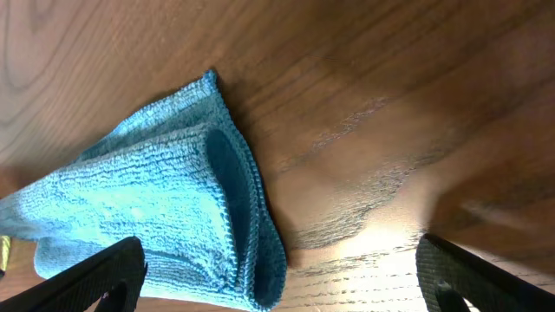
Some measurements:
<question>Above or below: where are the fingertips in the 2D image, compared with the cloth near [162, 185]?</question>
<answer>below</answer>
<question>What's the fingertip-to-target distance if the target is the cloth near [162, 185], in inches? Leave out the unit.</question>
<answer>2.8</answer>
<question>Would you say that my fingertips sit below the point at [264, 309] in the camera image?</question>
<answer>no</answer>
